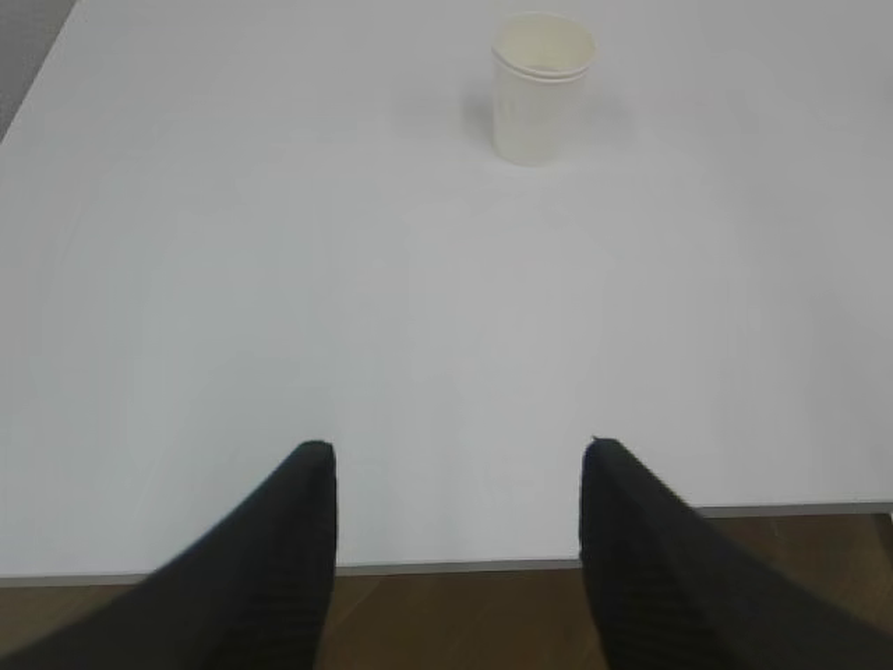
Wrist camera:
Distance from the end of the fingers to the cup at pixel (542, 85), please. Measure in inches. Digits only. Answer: 15.1
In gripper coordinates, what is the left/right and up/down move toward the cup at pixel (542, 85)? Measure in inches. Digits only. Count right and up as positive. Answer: [2.3, 1.9]
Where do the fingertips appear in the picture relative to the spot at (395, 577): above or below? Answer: above
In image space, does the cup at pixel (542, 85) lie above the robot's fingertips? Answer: yes
